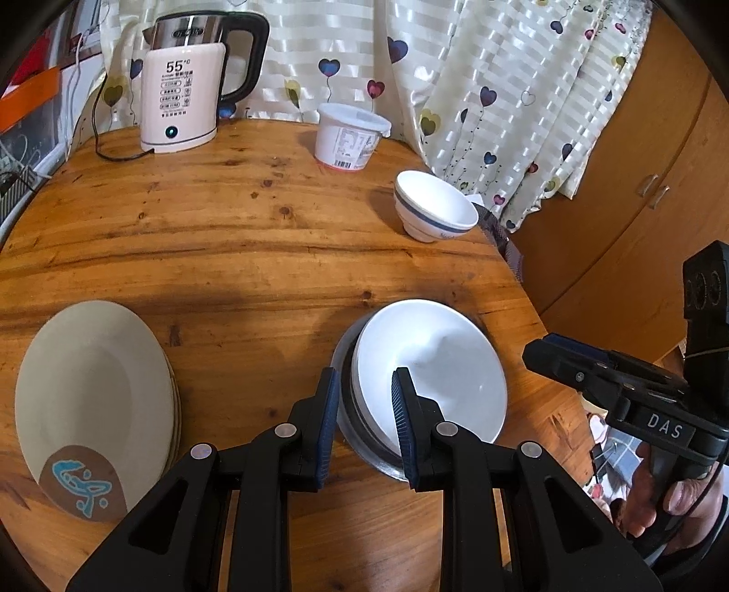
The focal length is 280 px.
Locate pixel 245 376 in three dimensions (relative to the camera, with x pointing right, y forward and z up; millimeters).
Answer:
(-83, 182, -51)

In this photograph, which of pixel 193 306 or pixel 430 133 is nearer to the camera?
pixel 193 306

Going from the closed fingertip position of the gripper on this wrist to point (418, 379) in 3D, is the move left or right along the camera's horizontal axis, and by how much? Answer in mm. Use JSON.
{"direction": "right", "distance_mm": 36}

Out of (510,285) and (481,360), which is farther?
(510,285)

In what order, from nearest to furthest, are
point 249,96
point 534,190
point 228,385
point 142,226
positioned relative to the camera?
1. point 228,385
2. point 142,226
3. point 249,96
4. point 534,190

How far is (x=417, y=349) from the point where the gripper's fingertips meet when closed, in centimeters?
6.1

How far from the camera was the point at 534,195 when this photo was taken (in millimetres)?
763

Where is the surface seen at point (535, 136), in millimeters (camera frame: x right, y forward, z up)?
(538, 629, 524)

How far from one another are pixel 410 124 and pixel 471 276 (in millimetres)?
393

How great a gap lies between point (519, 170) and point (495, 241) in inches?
11.28

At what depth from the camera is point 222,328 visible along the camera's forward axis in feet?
0.644

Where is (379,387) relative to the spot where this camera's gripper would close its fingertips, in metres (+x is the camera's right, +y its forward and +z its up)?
(0.010, 0.016, -0.010)

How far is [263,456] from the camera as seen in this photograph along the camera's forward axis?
0.066 metres

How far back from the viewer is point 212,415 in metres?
0.158

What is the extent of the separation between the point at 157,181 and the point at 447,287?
1.288 feet

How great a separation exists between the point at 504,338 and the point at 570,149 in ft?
2.581

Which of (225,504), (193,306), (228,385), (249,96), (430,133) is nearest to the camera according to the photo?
(225,504)

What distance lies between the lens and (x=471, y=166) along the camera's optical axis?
2.607 feet

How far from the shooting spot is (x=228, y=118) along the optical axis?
1.423 ft

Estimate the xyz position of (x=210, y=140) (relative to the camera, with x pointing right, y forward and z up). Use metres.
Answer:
(-0.256, 0.361, 0.279)

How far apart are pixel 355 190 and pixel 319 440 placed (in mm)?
361

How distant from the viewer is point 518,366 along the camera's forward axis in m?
0.274

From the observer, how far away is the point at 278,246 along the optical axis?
26.3 cm

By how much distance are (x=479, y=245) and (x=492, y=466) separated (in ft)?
1.272

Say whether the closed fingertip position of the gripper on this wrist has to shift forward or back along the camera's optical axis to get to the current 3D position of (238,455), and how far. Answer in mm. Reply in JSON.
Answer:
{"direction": "back", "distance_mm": 61}

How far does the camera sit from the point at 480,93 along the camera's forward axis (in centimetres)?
57.0
